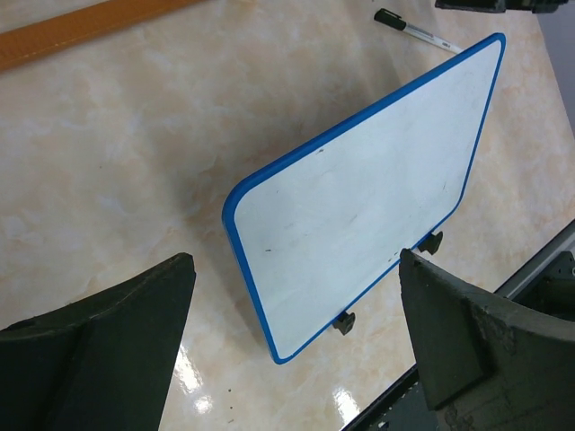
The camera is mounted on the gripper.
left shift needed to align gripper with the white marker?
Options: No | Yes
No
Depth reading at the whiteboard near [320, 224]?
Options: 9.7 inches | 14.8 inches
9.7 inches
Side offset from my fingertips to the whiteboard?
Right: 0.7 inches
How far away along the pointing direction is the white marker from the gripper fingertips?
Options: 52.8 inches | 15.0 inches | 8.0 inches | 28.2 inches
15.0 inches
